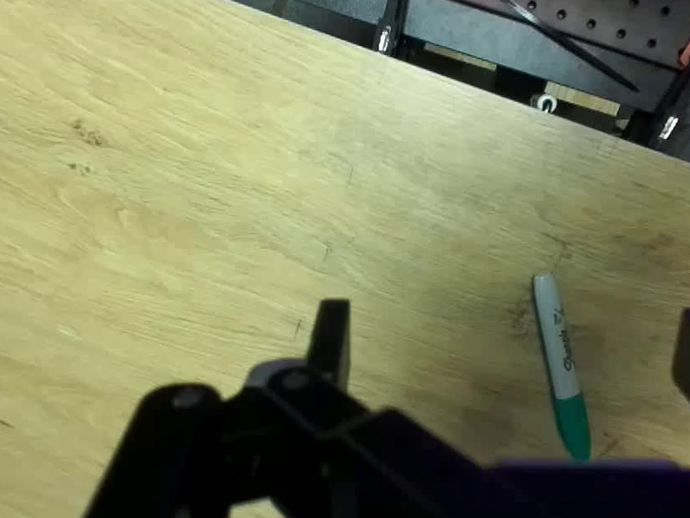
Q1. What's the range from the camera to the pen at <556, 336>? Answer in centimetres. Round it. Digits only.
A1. 40

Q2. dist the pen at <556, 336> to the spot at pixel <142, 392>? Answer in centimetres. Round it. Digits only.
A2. 32

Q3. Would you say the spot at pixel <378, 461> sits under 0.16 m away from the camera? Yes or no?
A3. yes

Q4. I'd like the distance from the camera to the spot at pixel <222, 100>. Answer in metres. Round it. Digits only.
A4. 0.42

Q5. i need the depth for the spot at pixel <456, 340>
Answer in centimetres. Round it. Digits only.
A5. 43

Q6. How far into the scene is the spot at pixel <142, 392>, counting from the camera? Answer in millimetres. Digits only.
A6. 501

